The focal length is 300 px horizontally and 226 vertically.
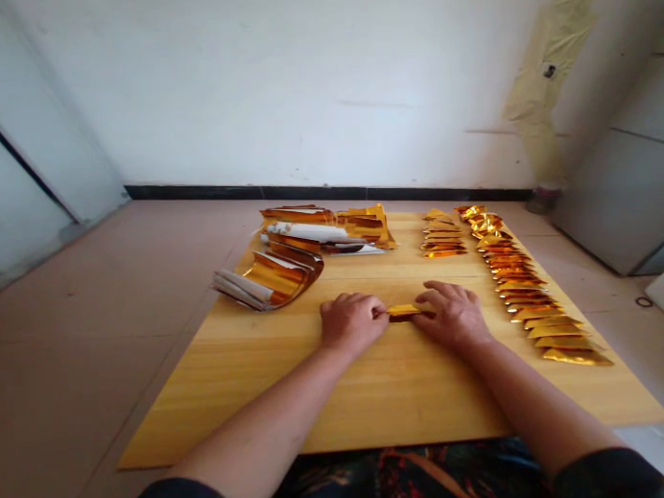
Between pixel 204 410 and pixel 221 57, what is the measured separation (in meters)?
1.693

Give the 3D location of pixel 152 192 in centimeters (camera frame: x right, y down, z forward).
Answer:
(-102.1, -45.2, 198.6)

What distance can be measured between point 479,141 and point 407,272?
57.54 inches

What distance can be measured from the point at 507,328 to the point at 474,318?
8.7 centimetres

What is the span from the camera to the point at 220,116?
1523 mm

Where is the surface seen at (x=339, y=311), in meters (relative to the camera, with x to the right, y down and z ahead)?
(0.013, 0.114, 0.442)

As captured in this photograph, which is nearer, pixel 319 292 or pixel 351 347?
pixel 351 347

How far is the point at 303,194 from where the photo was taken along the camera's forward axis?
1877mm

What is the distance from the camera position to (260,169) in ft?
5.698

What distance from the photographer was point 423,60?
1.269 m

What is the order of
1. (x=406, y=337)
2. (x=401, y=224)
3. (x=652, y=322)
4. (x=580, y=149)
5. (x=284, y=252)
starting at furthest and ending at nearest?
(x=580, y=149), (x=652, y=322), (x=401, y=224), (x=284, y=252), (x=406, y=337)

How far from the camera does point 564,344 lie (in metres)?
0.404

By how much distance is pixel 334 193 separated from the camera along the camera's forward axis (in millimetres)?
1861

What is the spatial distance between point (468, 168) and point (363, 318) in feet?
5.533

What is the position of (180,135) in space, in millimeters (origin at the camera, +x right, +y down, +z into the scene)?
(-727, -745, 1592)

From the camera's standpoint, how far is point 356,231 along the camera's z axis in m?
0.681

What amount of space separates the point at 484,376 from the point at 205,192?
6.280 ft

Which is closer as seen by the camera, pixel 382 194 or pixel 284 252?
pixel 284 252

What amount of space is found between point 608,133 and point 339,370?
1755 mm

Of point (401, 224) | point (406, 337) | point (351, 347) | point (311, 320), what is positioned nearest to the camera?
point (351, 347)

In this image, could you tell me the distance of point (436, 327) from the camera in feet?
1.378

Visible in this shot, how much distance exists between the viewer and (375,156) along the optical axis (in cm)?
163.2

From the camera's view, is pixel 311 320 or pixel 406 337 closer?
pixel 406 337
